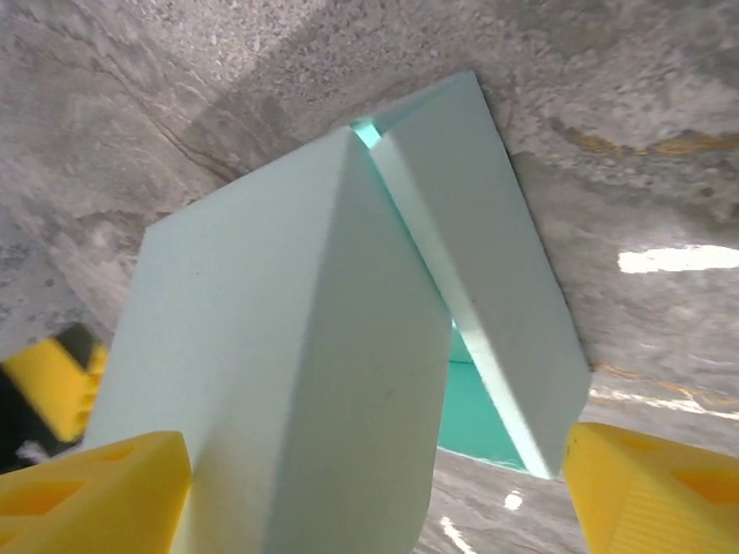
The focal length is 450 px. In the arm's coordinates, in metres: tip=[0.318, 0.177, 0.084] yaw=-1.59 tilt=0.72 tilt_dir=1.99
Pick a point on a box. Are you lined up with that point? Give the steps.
Box: pixel (288, 346)
Where the gripper would land if lowered straight down: (379, 444)
Gap right in the image ≈ -0.019 m
Gap up in the image ≈ 0.022 m
Image right, in the arm's axes = (cos(yaw), sin(yaw)) = (cos(-1.59), sin(-1.59)) = (-0.019, -1.000)
Image up, in the arm's axes = (-sin(yaw), cos(yaw)) = (1.000, -0.019)
Move = gap right * image right + gap up * image up = -0.019 * (-0.019, -1.000) + 0.022 * (1.000, -0.019) = (0.022, 0.019) m
New position = tip + move = (0.318, 0.177) + (0.022, 0.019) = (0.340, 0.196) m
Length of the move = sqrt(0.022^2 + 0.019^2) = 0.029 m
Lined up (within 0.02 m)? 0.029 >= 0.02, so no
